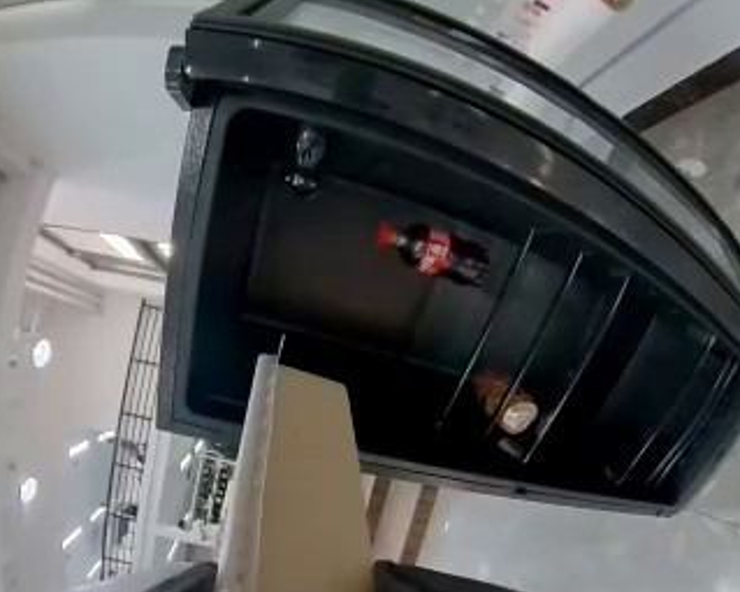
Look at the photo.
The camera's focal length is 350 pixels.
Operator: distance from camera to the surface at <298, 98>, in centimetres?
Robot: Looks like 32.7cm.
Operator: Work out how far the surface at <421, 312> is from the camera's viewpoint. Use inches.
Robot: The depth is 30.7in.
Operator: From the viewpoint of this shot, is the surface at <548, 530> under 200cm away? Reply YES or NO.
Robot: YES
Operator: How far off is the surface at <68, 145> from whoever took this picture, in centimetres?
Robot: Maybe 179.7cm.
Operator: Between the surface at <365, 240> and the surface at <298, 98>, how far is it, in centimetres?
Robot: I get 39.3cm.
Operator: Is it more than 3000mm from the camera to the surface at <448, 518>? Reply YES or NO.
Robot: NO
